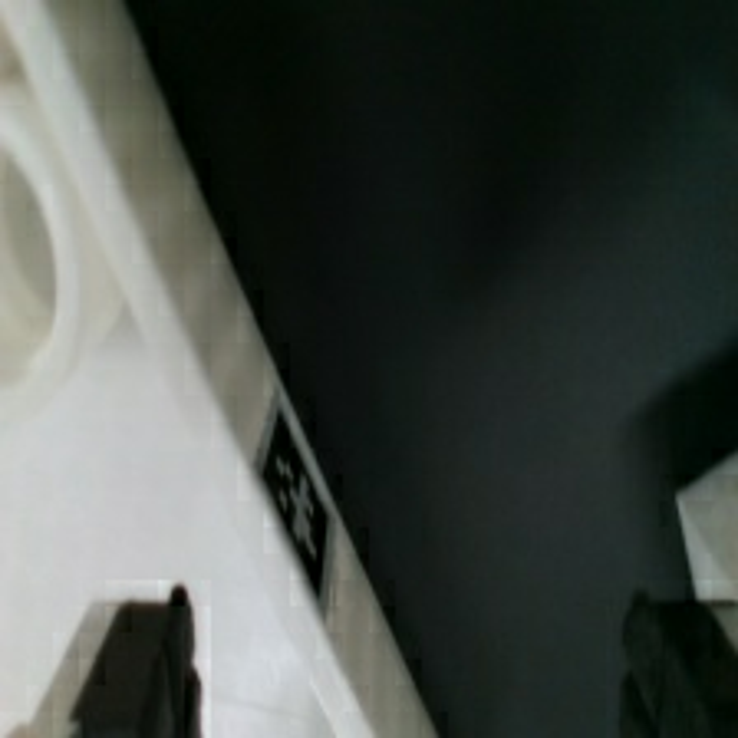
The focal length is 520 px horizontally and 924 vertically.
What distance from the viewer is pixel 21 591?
13.6 cm

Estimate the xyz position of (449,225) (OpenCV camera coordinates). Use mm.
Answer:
(17, -18, 120)

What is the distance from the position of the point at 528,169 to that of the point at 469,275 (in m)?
0.019

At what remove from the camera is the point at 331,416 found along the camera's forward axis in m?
0.129

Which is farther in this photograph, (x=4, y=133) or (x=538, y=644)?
(x=538, y=644)

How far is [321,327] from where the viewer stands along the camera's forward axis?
0.408 ft

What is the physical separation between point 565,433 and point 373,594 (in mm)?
54

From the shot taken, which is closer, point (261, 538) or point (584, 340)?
point (261, 538)

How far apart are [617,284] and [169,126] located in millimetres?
104

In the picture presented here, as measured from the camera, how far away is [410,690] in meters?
0.138

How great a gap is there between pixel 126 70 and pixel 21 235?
0.118 feet

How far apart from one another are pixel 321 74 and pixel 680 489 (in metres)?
0.106

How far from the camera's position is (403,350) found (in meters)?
0.125

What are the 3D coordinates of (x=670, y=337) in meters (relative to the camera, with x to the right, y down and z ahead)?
(0.071, -0.003, 0.125)

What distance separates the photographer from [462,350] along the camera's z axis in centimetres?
12.5

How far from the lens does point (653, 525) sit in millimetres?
135

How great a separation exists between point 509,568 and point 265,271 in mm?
76

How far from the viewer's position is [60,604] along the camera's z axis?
13.7 cm

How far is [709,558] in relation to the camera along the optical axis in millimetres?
128

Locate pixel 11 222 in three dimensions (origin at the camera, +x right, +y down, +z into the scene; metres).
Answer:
(-0.081, -0.018, 0.117)
